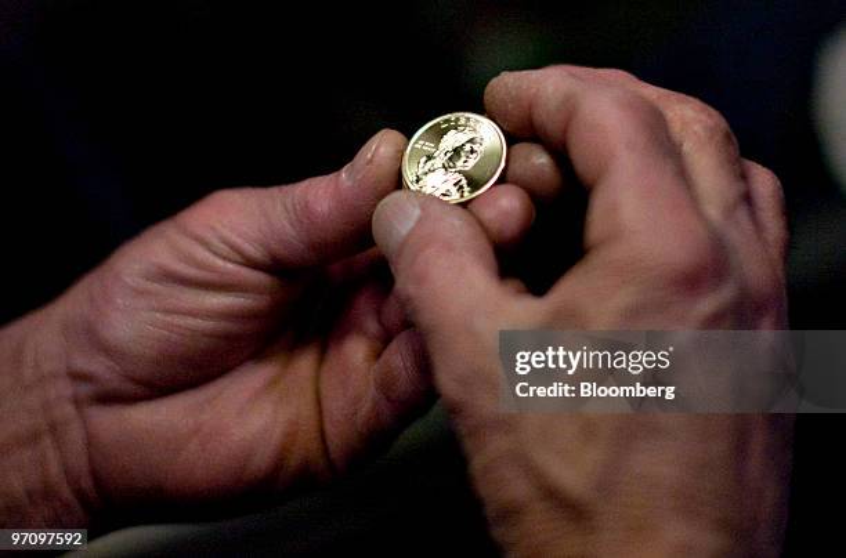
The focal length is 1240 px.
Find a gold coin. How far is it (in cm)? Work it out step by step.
Position in the image: (454, 156)
Opposite edges: (402, 177), (503, 138)
Span in pixels = √((503 - 402)² + (177 - 138)²) = 108 px
Physical span ≈ 2.6 cm
Distance from the camera = focal length · physical span / span in pixels = 1240 · 2.6 / 108 = 29.9 cm
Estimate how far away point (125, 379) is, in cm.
33.3
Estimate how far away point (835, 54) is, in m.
0.394
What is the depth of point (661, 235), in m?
0.244
